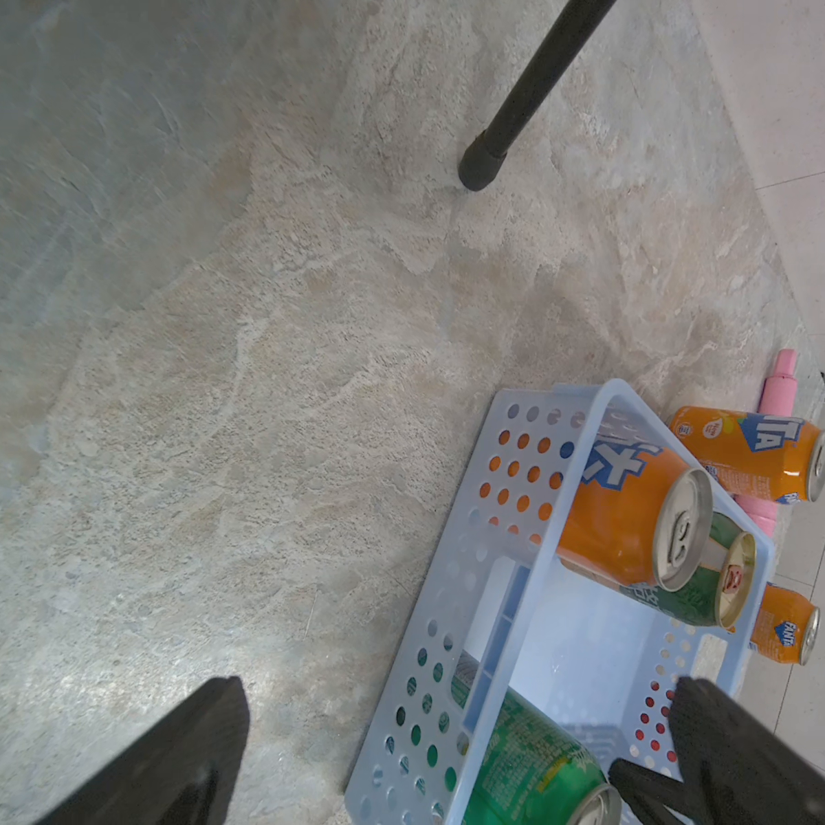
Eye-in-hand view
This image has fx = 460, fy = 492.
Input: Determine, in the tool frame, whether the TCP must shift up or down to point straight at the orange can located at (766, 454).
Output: Down.
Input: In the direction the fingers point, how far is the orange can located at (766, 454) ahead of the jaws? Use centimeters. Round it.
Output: About 25 cm.
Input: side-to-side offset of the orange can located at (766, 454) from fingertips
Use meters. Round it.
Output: Right: 0.23 m.
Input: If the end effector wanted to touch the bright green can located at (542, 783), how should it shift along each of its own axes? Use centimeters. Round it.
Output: Right: 3 cm / down: 12 cm / forward: 5 cm.
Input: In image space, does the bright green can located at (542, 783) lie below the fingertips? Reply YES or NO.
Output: YES.
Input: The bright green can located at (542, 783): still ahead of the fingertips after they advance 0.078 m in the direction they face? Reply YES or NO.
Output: NO.
